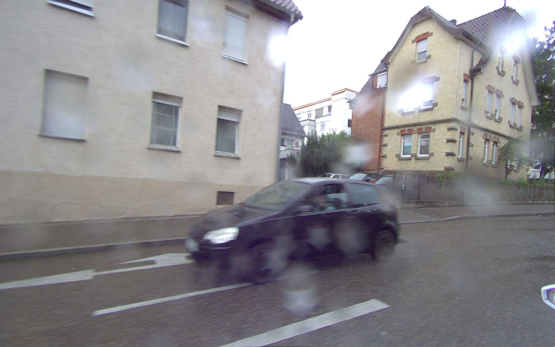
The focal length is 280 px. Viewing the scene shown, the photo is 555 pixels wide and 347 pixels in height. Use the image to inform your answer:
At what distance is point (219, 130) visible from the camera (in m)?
9.40

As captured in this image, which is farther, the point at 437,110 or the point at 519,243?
the point at 437,110

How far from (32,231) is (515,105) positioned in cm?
2886

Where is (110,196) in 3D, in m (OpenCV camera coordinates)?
(-4.38, 0.52, 7.38)

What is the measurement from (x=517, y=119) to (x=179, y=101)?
1002 inches

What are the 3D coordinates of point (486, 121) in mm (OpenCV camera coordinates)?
(13923, -3486, 19158)

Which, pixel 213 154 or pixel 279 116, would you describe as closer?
pixel 213 154

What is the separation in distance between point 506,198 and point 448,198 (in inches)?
203

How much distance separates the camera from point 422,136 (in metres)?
21.8

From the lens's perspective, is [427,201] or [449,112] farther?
[449,112]

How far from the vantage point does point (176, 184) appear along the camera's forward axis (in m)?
8.25

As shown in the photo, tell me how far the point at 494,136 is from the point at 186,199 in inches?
836

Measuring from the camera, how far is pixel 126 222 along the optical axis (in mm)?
7542

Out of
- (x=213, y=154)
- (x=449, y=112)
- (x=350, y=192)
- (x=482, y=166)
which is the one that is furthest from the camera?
(x=482, y=166)

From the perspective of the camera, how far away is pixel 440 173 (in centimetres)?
1551

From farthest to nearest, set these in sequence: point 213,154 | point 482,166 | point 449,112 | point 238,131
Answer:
point 482,166 > point 449,112 > point 238,131 > point 213,154

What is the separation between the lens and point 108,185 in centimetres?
735

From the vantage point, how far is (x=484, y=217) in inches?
455

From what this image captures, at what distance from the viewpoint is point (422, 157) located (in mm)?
18327

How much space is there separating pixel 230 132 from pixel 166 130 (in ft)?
6.76

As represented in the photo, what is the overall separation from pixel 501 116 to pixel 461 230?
16824 millimetres

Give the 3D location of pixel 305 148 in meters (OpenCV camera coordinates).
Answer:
(1.92, -1.96, 21.43)

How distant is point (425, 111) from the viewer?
18284 mm
